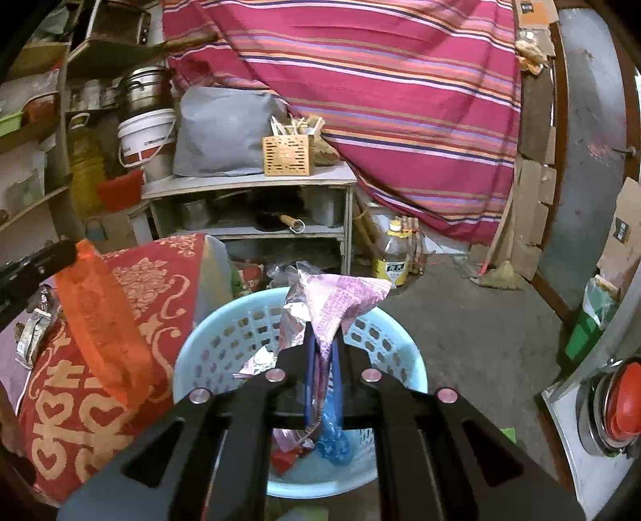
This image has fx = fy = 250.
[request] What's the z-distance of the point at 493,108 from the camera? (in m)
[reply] 0.837m.
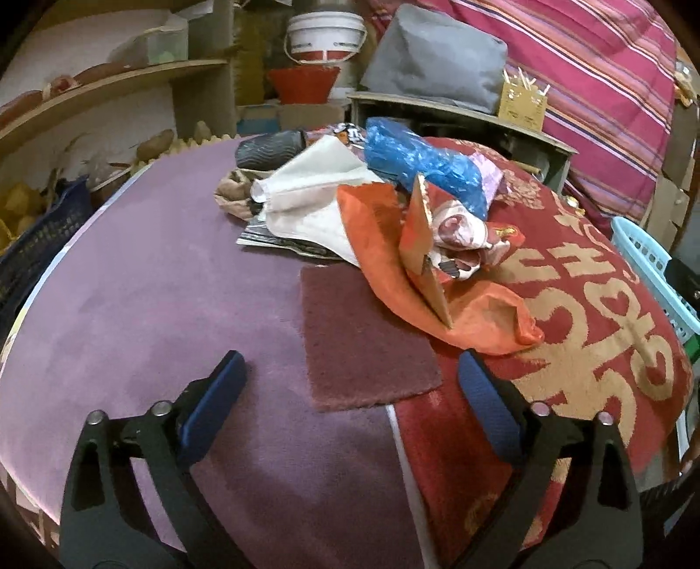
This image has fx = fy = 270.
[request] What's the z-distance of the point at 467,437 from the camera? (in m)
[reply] 0.094m.
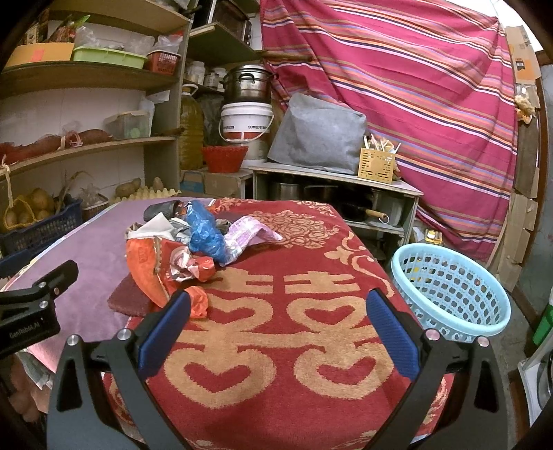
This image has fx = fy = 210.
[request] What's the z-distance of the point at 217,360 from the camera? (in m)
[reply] 0.160m.
